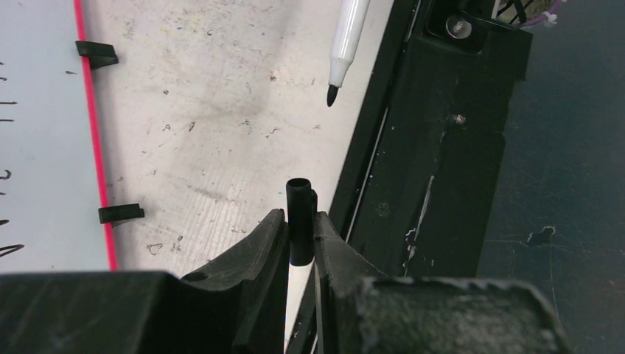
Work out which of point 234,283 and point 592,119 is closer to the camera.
point 234,283

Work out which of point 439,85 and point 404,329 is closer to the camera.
point 404,329

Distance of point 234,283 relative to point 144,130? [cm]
29.6

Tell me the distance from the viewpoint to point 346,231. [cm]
31.9

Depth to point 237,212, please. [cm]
30.9

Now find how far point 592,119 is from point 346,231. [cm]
31.3

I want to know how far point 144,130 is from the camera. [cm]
31.2

